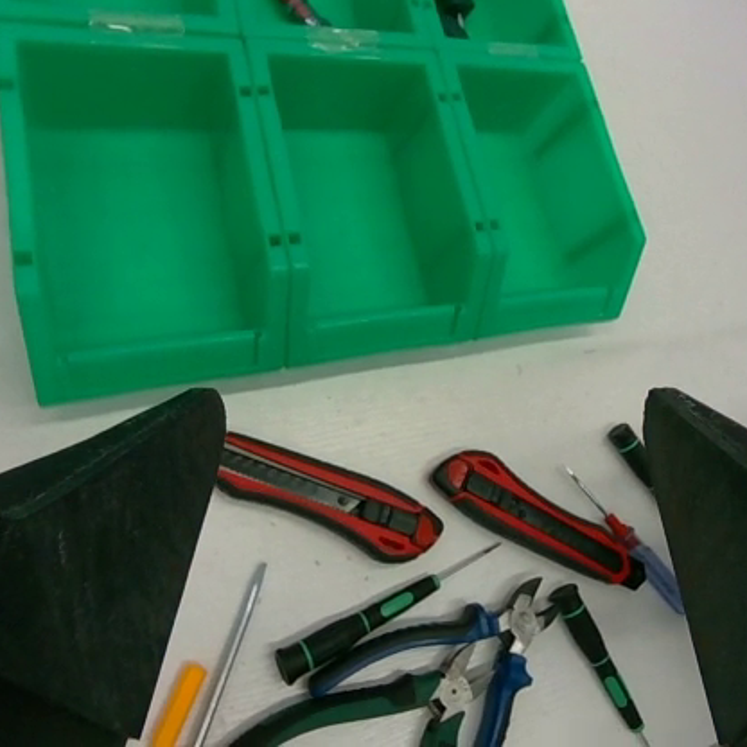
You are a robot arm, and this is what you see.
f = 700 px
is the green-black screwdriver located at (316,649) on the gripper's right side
No.
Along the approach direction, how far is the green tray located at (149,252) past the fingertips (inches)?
The green tray located at (149,252): 8.0 inches.
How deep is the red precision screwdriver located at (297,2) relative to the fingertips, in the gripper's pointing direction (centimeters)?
Looks like 39.5 centimeters.
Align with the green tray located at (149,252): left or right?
Left, judging by the image.
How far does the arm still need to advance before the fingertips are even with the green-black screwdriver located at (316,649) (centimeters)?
Approx. 1.6 centimeters.
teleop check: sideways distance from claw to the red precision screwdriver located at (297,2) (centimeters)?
Best guess: 10.6 centimeters to the left.
